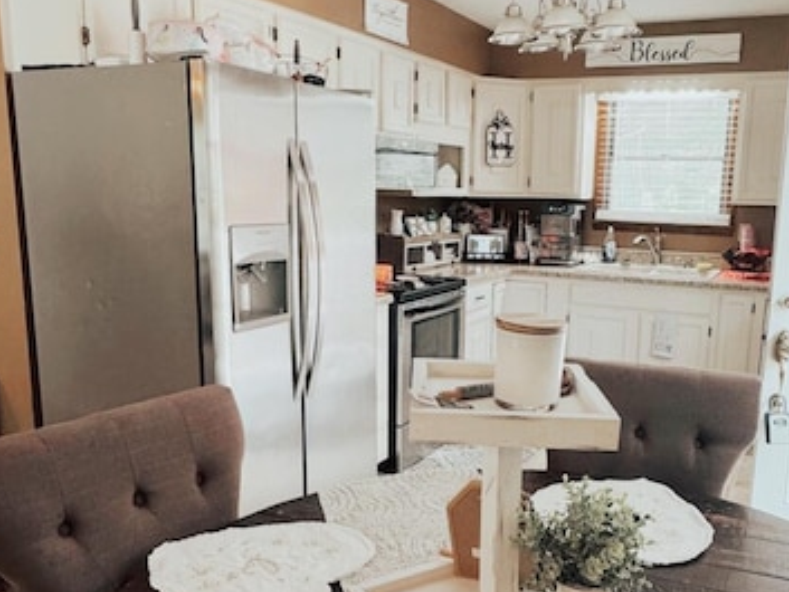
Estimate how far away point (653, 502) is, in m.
1.455
